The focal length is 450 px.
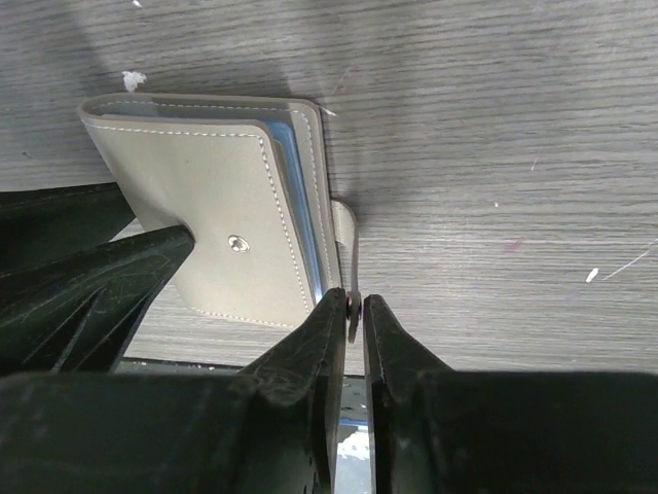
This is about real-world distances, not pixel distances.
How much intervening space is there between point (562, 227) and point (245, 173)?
115 millimetres

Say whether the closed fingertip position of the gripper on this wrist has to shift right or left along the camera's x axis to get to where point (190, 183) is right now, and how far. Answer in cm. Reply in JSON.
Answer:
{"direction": "left", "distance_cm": 5.7}

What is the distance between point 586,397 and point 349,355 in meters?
0.230

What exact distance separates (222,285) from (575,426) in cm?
18.7

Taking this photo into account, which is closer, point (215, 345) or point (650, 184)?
point (650, 184)

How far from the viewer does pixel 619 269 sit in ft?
0.540

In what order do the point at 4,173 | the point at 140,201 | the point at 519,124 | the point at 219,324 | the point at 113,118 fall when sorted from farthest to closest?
the point at 219,324
the point at 4,173
the point at 140,201
the point at 113,118
the point at 519,124

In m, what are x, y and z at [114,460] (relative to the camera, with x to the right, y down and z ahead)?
(-0.015, 0.015, 0.032)

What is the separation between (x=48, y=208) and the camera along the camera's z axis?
6.34 inches

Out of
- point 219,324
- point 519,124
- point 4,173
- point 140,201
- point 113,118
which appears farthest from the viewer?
point 219,324

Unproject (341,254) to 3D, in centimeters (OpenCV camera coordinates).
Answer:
(0.6, 0.3, 19.3)

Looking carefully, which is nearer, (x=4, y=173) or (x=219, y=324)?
(x=4, y=173)

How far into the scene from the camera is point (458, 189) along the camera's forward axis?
156mm

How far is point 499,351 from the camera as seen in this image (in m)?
0.222

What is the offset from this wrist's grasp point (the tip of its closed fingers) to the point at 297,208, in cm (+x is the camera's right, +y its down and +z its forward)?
(-2.0, -3.2, 1.5)

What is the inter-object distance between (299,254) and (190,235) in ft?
0.150

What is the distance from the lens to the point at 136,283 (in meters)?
0.166

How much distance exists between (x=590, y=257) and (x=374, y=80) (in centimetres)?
10.7

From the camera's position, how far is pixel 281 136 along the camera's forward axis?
15.0 cm

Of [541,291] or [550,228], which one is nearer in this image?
[550,228]

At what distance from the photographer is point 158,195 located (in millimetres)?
174

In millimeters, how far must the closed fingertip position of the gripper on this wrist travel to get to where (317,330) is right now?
45

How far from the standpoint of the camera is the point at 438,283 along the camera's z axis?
0.637ft

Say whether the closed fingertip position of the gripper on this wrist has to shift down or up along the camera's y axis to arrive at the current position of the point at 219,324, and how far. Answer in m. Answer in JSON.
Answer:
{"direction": "down", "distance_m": 0.028}

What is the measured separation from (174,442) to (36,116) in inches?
7.35

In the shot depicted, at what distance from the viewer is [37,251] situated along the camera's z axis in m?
0.164

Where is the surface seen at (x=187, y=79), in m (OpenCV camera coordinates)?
(-0.046, -0.055, 0.150)
